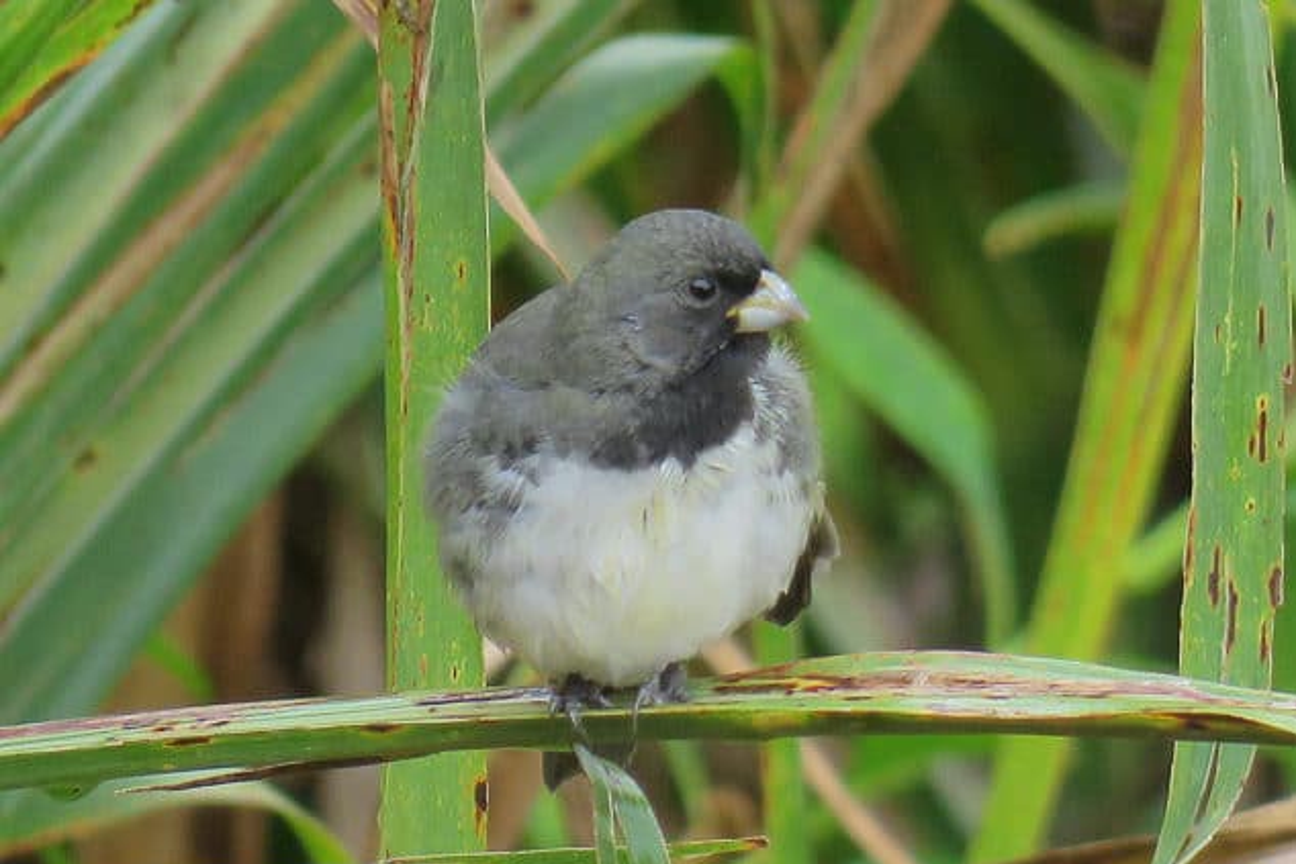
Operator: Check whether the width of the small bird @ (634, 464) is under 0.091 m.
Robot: yes
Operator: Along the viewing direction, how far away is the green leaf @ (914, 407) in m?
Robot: 0.544
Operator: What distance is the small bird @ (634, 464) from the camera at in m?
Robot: 0.423
